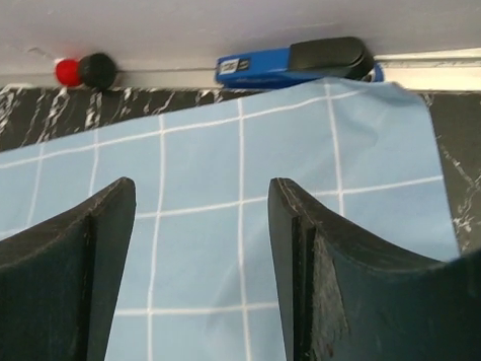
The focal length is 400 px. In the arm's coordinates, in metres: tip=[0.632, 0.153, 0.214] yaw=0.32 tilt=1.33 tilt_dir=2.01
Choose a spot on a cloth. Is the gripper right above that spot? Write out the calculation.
Cloth: at (197, 315)
Spot straight below the gripper: (315, 252)
Gap right in the image ≈ -0.103 m
Gap up in the image ≈ -0.044 m
Image right, in the arm's axes = (cos(yaw), sin(yaw)) = (cos(0.32), sin(0.32)) = (0.949, 0.315)
Image up, in the arm's axes = (-sin(yaw), cos(yaw)) = (-0.315, 0.949)
Move = gap right * image right + gap up * image up = -0.103 * (0.949, 0.315) + (-0.044) * (-0.315, 0.949) = (-0.084, -0.074) m
Goal = tip + move = (0.632, 0.153) + (-0.084, -0.074) = (0.548, 0.079) m
Length of the move = sqrt((-0.084)^2 + (-0.074)^2) = 0.112 m
Lined up (within 0.02 m)? 0.112 >= 0.02, so no
